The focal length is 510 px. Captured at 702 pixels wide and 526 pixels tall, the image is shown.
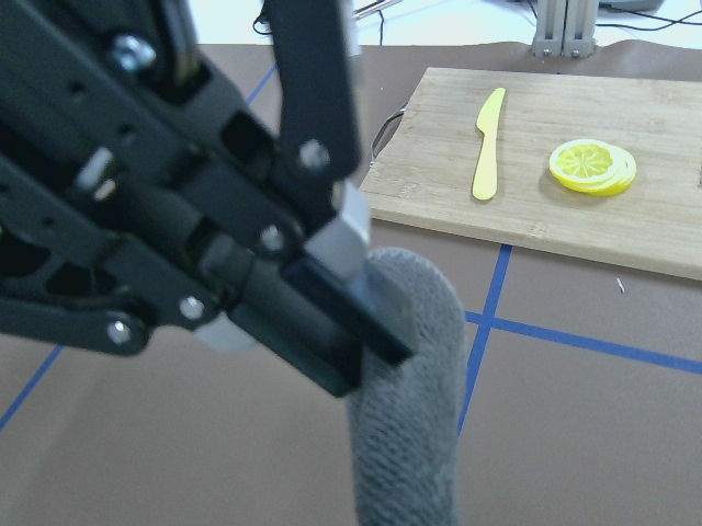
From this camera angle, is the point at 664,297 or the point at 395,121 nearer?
the point at 664,297

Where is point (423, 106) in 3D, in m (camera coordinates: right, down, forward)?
(0.084, -0.181, 0.593)

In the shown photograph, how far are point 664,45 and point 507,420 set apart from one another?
19.03 inches

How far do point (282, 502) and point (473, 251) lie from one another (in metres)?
0.27

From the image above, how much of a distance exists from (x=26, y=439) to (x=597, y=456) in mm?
479

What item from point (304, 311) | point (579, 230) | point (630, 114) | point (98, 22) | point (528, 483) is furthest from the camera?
point (630, 114)

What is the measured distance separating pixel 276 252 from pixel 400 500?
6.8 centimetres

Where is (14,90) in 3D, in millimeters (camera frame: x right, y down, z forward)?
(-61, -31, 91)

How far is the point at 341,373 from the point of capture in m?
0.13

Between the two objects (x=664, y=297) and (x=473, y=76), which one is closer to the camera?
(x=664, y=297)

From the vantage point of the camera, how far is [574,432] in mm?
356

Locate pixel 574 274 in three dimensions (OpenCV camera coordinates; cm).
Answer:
(18.8, 1.1, 43.1)

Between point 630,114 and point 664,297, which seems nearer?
point 664,297

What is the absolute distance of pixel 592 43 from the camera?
585mm

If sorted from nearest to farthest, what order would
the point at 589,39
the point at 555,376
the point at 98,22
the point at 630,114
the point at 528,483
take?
the point at 98,22
the point at 528,483
the point at 555,376
the point at 630,114
the point at 589,39

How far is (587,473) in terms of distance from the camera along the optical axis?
1.110 ft

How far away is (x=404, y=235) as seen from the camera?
50.0 cm

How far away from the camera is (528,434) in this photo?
36.2cm

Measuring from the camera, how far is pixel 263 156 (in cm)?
10.6

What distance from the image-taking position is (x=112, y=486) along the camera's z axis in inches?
16.32

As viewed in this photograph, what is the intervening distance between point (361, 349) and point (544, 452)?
277mm

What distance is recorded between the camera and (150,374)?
472 millimetres

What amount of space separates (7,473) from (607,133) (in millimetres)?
641
